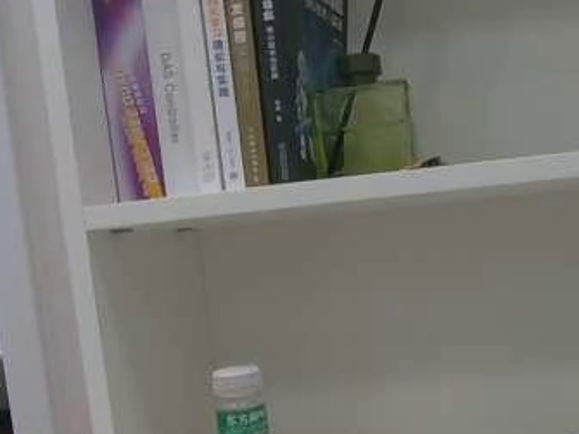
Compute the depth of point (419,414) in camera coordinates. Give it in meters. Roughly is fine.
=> That's 0.72 meters.
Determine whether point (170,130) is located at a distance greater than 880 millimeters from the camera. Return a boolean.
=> False
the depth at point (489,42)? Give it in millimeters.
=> Roughly 712 millimeters from the viewpoint.
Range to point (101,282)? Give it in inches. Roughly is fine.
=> Depth: 22 inches.
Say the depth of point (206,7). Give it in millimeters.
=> About 585 millimeters from the camera.
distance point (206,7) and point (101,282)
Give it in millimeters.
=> Looks like 238 millimeters.
